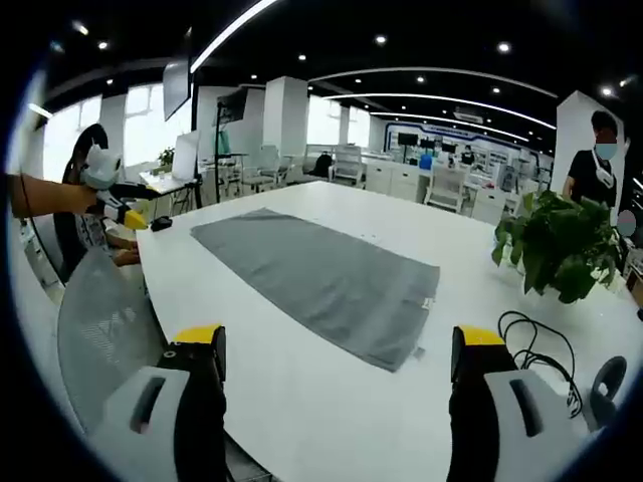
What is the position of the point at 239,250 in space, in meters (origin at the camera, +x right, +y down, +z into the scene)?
(-0.254, 0.044, 0.540)

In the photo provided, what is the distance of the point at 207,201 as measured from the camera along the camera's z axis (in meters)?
2.393

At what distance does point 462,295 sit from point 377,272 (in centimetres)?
21.6

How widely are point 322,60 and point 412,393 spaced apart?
4.750m

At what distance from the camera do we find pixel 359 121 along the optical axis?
577.6 cm

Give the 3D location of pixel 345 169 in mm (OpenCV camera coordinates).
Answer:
(183, -980, 3092)

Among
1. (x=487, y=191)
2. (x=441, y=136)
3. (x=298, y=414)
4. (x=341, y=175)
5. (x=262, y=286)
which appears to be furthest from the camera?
(x=441, y=136)

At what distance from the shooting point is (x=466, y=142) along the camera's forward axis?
5112 mm

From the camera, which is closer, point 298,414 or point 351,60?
point 298,414

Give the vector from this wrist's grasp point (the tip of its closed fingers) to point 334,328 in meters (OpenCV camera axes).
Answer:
(-0.009, 0.103, 0.206)

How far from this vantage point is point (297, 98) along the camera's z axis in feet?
13.266

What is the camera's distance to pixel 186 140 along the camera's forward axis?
83.6 centimetres

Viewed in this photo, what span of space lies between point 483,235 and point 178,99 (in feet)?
4.822

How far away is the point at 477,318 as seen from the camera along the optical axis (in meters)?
0.339

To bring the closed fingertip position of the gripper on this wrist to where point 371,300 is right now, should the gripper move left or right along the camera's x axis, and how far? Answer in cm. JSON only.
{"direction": "right", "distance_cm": 6.4}

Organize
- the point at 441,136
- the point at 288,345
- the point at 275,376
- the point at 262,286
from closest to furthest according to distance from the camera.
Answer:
1. the point at 275,376
2. the point at 288,345
3. the point at 262,286
4. the point at 441,136

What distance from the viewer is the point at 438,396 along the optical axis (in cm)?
20.6

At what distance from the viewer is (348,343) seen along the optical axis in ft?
1.000

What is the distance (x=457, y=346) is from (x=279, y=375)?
249 millimetres

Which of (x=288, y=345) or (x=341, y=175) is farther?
(x=341, y=175)

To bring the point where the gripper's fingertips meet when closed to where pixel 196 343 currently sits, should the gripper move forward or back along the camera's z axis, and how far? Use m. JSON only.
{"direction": "back", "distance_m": 0.056}

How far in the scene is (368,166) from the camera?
2975mm

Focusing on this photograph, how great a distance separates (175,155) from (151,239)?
26.20 inches

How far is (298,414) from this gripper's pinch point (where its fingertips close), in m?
0.187

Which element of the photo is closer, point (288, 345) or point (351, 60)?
point (288, 345)

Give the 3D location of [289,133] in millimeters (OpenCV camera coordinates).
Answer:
(-942, -2222, 4227)

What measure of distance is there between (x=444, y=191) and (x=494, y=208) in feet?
2.307
